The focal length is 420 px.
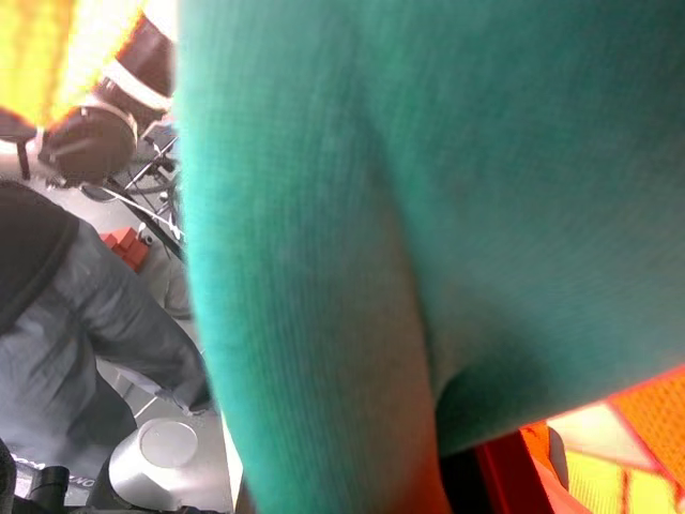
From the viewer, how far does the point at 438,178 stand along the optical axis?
2.15 inches

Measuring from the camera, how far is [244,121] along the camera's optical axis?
0.050 meters

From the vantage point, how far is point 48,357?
2.349ft

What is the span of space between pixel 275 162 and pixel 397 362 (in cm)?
3.0

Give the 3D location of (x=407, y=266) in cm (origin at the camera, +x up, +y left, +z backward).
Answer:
(-0.1, -1.0, -5.7)

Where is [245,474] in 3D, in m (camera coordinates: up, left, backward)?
(-0.033, 0.014, -0.063)

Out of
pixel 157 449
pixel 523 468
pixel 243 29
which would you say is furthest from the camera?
pixel 157 449

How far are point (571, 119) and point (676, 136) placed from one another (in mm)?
13

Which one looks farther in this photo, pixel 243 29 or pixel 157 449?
pixel 157 449

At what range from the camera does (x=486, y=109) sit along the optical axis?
0.178 ft

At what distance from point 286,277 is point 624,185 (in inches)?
1.83

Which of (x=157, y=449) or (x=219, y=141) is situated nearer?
(x=219, y=141)

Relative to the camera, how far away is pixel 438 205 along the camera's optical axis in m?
0.056

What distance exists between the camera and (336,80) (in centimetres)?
4.9

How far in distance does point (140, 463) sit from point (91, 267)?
1.667 feet

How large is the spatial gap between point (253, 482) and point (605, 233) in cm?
6.1

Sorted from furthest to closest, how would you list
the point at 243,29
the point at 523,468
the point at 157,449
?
the point at 157,449
the point at 523,468
the point at 243,29

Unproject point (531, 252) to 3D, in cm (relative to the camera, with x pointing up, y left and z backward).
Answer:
(0.1, -2.7, -5.8)

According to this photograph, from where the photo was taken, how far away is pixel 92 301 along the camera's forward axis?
78.1 centimetres

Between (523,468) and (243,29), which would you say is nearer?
(243,29)

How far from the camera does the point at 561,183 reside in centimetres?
5.6

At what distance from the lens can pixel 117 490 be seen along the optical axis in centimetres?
38.5

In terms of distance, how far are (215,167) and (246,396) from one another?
30mm
